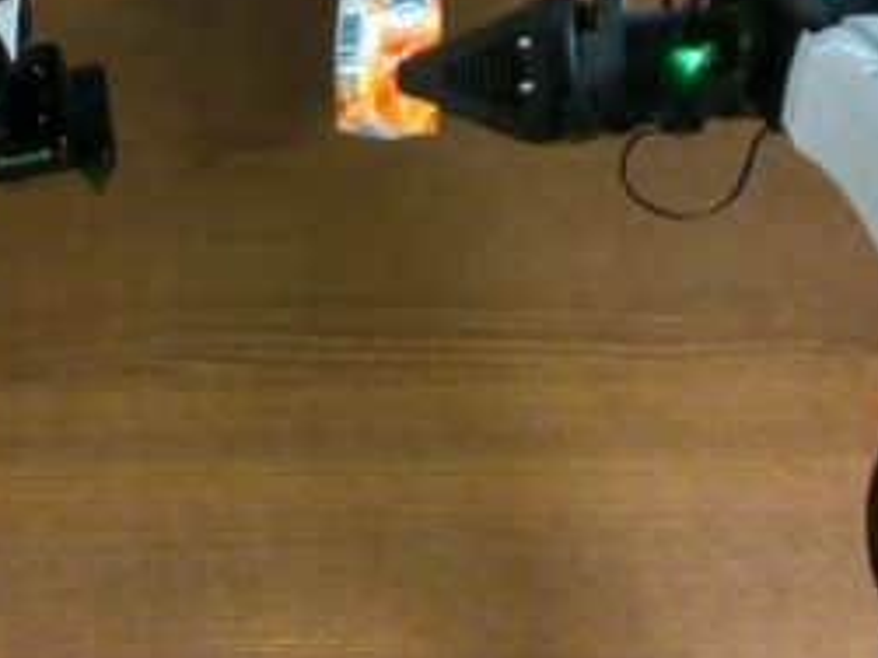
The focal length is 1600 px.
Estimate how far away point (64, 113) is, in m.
0.84
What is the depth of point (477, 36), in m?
0.78
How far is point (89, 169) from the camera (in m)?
0.86
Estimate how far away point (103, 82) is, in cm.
88.2
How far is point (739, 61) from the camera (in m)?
0.69
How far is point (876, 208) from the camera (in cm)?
62.2
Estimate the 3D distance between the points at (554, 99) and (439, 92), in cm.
5.6
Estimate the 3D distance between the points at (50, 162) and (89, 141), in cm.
2.5
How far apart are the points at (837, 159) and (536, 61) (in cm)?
16.5
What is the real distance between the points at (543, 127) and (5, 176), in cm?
28.6
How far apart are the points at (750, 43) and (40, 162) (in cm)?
36.4
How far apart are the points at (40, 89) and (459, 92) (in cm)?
22.6
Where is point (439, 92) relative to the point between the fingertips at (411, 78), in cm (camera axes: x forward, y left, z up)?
-0.6, -1.3, -0.8
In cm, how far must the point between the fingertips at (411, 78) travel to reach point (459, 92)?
2.6
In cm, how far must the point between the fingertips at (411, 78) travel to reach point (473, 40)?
3.6
